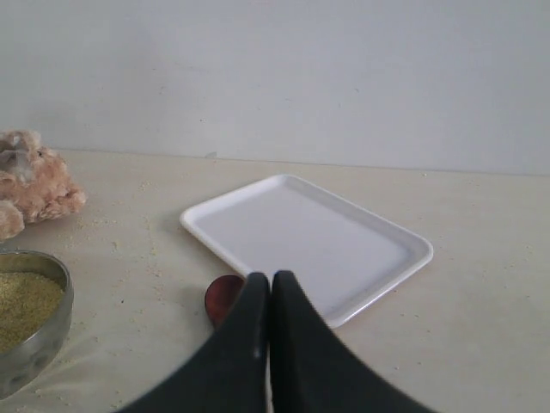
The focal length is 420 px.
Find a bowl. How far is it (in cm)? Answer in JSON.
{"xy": [23, 361], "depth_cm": 29.9}
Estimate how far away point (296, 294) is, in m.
0.100
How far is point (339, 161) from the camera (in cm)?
68.7
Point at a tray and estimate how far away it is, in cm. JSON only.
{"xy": [279, 223], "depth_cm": 53.1}
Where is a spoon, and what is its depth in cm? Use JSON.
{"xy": [222, 292], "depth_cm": 39.2}
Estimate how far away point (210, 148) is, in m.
0.713
